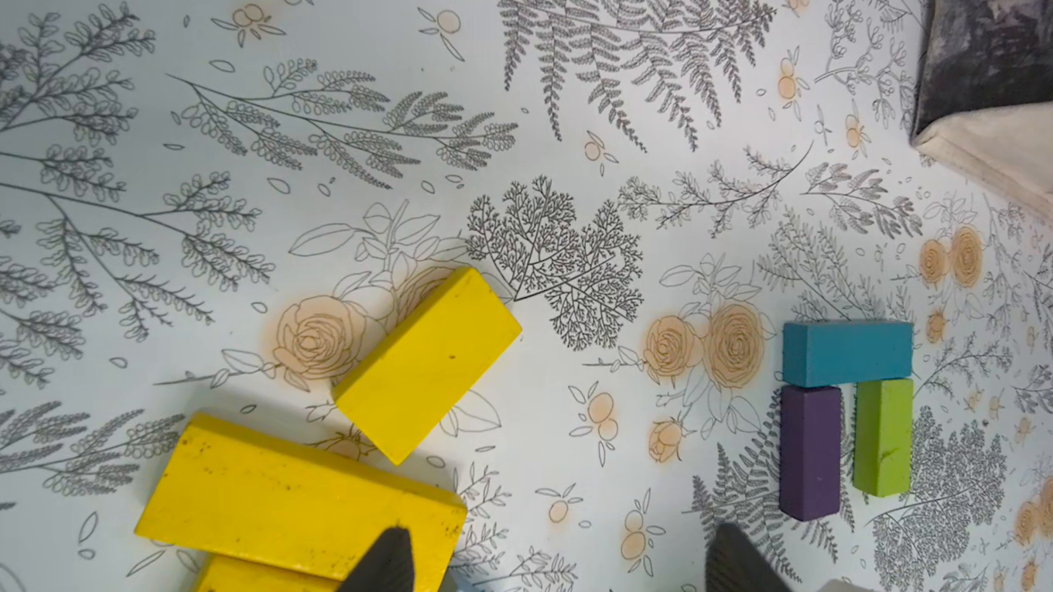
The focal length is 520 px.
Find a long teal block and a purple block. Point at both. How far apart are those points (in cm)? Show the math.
Long teal block: at (831, 352), depth ≈ 26.8 cm
Purple block: at (810, 407), depth ≈ 26.0 cm
Gap in the image plane ≈ 2.8 cm
Depth gap = 26.8 - 26.0 = 0.8 cm
Total distance = √(gap in the image plane² + depth gap²) = √(2.8² + 0.8²) = 2.9 cm
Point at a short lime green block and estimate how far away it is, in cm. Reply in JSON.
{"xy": [882, 398], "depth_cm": 28.8}
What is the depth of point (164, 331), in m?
0.155
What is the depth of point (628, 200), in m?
0.229
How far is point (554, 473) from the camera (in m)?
0.212
